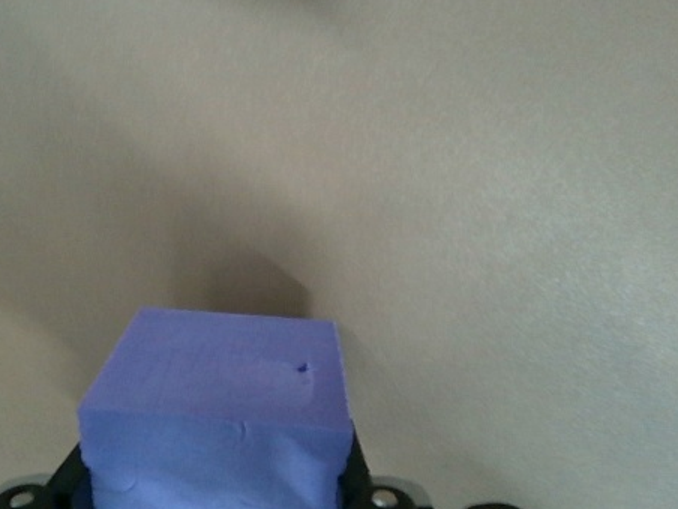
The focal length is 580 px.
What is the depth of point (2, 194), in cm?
18.8
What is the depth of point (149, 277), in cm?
19.1
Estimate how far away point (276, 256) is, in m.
0.186
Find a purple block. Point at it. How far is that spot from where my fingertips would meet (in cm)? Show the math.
Where the fingertips would meet: pixel (221, 466), depth ≈ 16.4 cm
Purple block: pixel (218, 428), depth ≈ 11.9 cm
Ahead = object depth - fingertip depth = 11.9 - 16.4 = -4.5 cm
Right of the fingertips ≈ 0.2 cm
Down from the fingertips ≈ -2.5 cm
Distance = sqrt(ahead^2 + right^2 + down^2) = sqrt((-4.5)^2 + 0.2^2 + (-2.5)^2) = 5.2 cm
